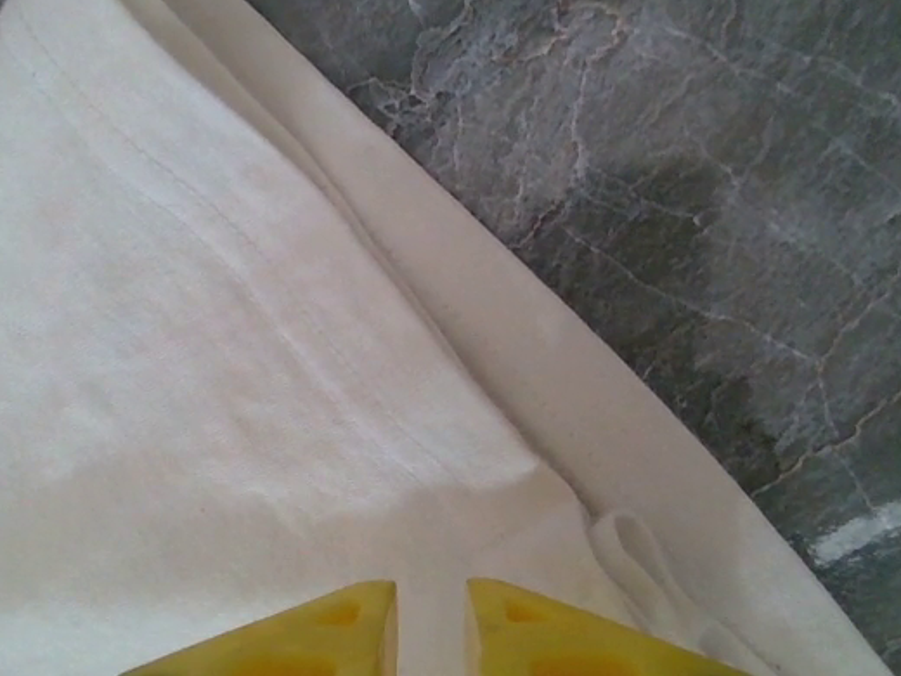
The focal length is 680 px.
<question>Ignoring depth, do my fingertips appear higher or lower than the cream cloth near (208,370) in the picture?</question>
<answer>lower</answer>
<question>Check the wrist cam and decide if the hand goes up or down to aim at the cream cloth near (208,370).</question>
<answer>up</answer>
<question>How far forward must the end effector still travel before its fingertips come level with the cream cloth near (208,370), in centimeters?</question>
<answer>3.5 cm</answer>
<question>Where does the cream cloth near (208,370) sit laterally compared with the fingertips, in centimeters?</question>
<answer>3.9 cm left</answer>
